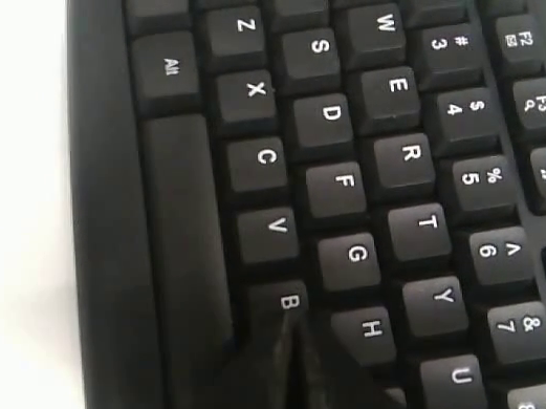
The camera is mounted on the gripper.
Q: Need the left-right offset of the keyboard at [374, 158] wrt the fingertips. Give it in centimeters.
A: 2 cm to the right
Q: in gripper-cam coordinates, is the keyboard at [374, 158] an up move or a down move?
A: up
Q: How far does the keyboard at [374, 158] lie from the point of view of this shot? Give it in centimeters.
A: 13 cm
